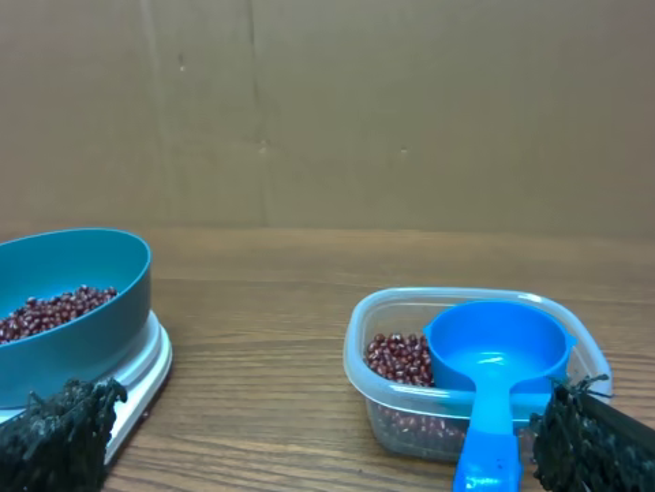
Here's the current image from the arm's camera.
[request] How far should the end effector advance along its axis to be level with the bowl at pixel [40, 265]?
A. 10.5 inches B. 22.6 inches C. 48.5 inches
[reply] A
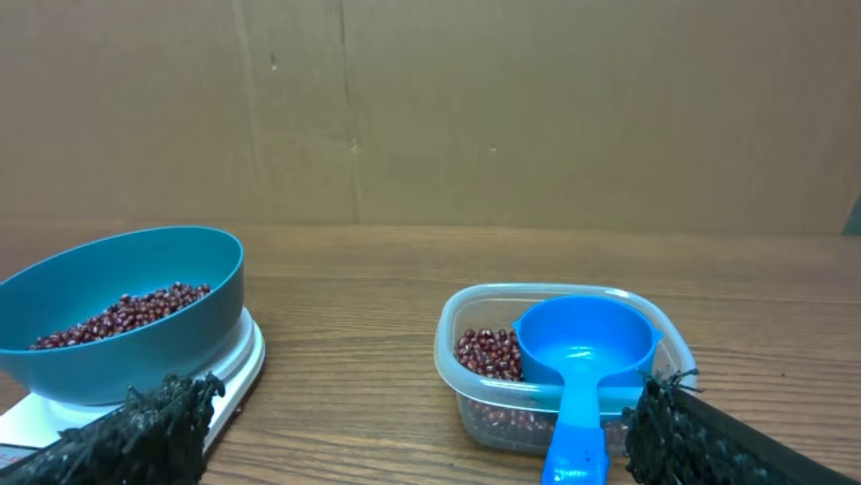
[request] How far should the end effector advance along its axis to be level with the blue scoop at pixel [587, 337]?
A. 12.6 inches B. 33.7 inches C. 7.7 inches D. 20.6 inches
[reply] C
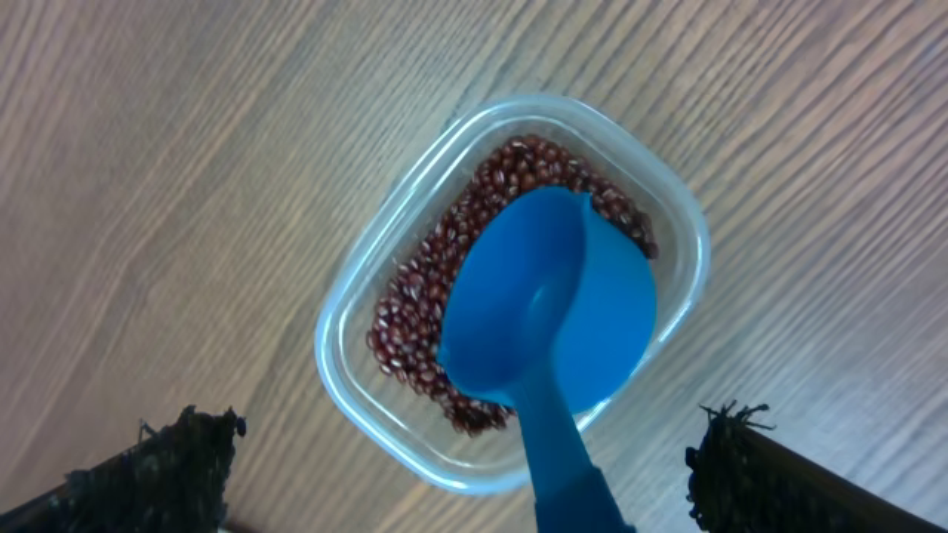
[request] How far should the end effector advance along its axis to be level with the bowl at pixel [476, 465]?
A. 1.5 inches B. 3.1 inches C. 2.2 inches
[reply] B
